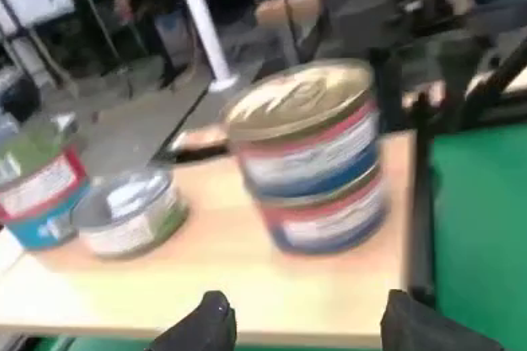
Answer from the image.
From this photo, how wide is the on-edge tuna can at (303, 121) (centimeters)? 7.8 centimetres
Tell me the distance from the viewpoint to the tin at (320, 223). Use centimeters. 24.4 centimetres
